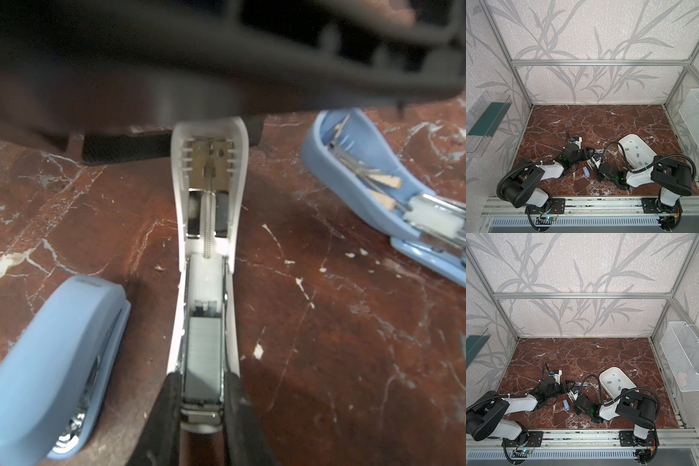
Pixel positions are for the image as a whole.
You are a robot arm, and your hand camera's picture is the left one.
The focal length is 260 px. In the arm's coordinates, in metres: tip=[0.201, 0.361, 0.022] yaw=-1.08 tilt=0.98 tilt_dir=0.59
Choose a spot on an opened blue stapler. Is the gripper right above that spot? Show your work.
Opened blue stapler: pixel (441, 225)
Spot straight below the gripper: (195, 384)
Error right in the picture ≈ 0.100 m
Error up in the picture ≈ 0.052 m
Picture right, in the arm's axes = (cos(yaw), sin(yaw)) = (cos(-1.08), sin(-1.08)) = (0.471, -0.882)
Picture up, in the arm's axes = (-sin(yaw), cos(yaw)) = (0.882, 0.471)
Move = error right × picture right + error up × picture up = 0.100 × (0.471, -0.882) + 0.052 × (0.882, 0.471) = (0.093, -0.064) m
Goal = tip + move = (0.201, 0.361) + (0.093, -0.064) = (0.294, 0.297) m
Length of the move = √(0.093² + (-0.064)²) = 0.113 m
Lined up (within 0.02 m)? 0.113 ≥ 0.02, so no
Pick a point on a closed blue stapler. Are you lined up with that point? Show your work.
Closed blue stapler: pixel (49, 363)
Spot straight below the gripper: (195, 384)
Error right in the picture ≈ -0.045 m
Error up in the picture ≈ 0.006 m
Picture right, in the arm's axes = (cos(yaw), sin(yaw)) = (cos(-1.08), sin(-1.08)) = (0.471, -0.882)
Picture up, in the arm's axes = (-sin(yaw), cos(yaw)) = (0.882, 0.471)
Move = error right × picture right + error up × picture up = -0.045 × (0.471, -0.882) + 0.006 × (0.882, 0.471) = (-0.016, 0.043) m
Goal = tip + move = (0.201, 0.361) + (-0.016, 0.043) = (0.185, 0.404) m
Length of the move = √((-0.016)² + 0.043²) = 0.046 m
Lined up (within 0.02 m)? 0.046 ≥ 0.02, so no
